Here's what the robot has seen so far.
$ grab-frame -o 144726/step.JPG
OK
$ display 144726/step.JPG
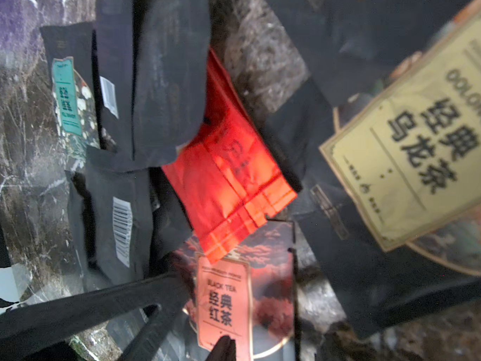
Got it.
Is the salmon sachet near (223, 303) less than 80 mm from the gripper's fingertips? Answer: Yep.
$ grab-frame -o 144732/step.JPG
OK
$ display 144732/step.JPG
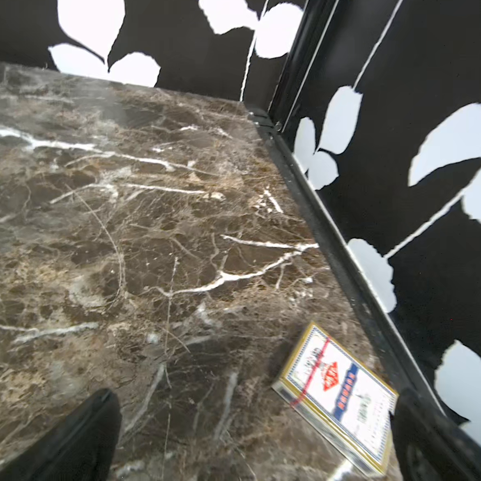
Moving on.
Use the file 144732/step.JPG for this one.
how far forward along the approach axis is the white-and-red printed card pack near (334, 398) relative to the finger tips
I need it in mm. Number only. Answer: 71
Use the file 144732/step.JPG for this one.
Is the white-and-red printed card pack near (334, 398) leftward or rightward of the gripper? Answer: right
